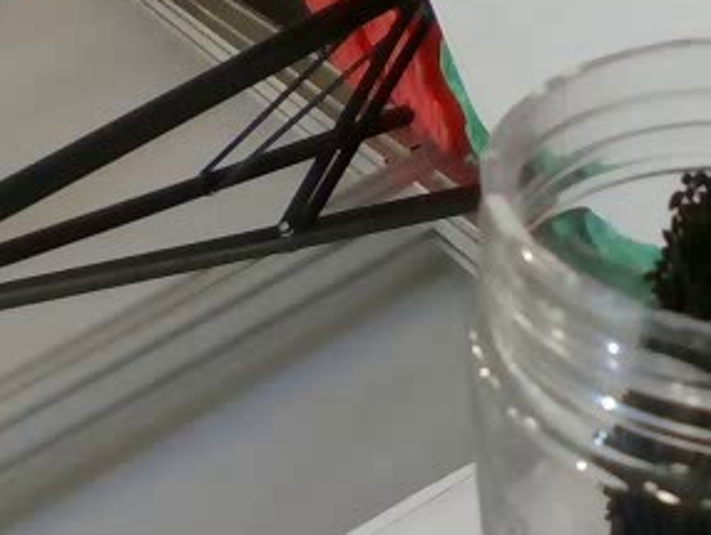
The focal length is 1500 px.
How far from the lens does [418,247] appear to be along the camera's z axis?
1.179 metres

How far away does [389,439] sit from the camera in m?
1.006

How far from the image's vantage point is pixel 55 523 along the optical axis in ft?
3.526

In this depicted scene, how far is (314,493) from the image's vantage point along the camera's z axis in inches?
38.86

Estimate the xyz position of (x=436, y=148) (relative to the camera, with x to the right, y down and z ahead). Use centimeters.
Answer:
(6.2, -9.2, 116.2)

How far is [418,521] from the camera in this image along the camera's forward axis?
91.9 centimetres

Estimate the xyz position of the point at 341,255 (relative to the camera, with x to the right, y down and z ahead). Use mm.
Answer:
(-11, -10, 1165)

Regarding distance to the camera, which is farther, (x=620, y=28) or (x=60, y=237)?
(x=60, y=237)

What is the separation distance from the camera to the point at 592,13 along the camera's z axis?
0.621 metres

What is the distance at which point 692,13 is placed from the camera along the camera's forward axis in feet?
1.761

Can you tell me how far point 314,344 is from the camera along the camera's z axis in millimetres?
1150

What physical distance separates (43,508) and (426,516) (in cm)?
32.1

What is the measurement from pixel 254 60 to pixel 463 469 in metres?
0.286

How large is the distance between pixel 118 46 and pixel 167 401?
104.7cm

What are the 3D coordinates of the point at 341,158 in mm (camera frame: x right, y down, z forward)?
(-8, -64, 885)

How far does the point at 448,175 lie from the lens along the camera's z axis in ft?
3.747

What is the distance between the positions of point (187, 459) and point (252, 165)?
21.6cm

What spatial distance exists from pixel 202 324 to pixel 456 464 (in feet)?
0.895

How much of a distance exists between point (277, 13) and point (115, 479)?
76.4 cm
